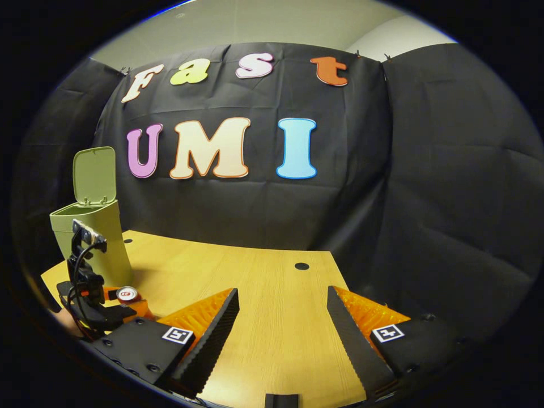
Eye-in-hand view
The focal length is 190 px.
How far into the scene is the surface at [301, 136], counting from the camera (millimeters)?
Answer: 727 mm
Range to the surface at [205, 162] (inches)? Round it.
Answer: 30 in
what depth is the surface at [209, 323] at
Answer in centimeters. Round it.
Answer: 9 cm
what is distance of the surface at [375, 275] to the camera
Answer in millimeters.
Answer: 757 mm
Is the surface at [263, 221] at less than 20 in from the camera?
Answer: No
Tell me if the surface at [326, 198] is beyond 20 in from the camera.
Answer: Yes
